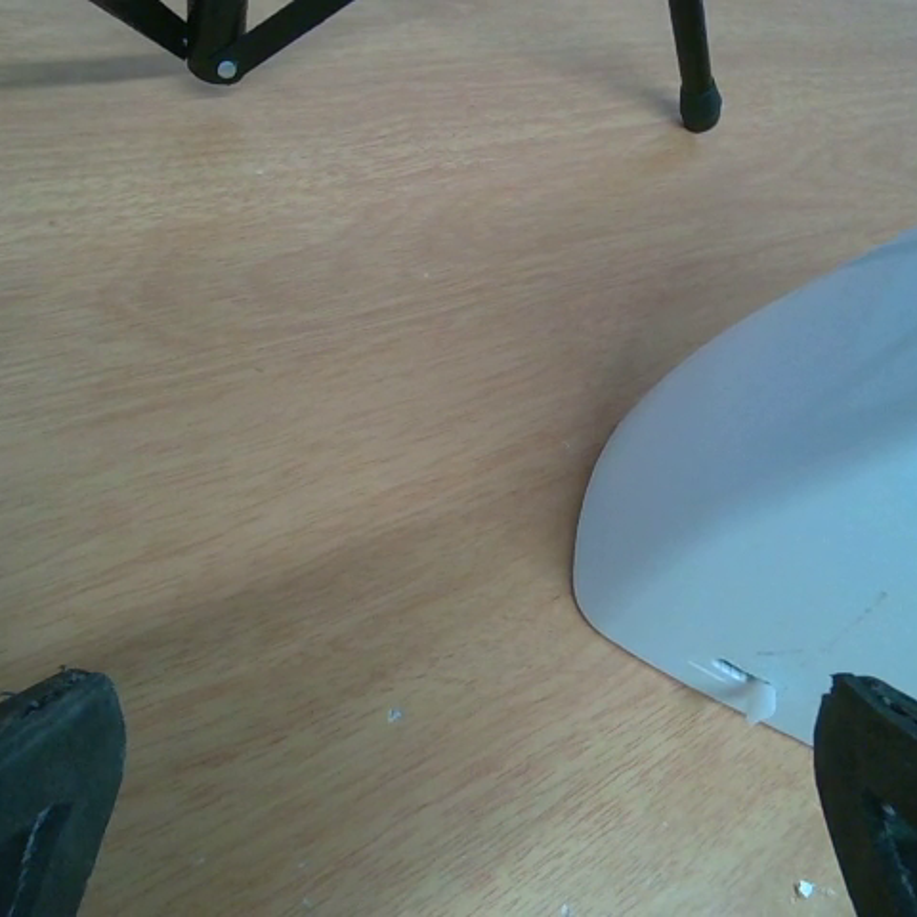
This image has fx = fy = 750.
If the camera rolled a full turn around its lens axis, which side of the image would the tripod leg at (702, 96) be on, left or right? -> right
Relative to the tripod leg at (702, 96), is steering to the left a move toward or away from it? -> away from
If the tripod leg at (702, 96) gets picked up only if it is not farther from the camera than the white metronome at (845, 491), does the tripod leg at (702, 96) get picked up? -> no
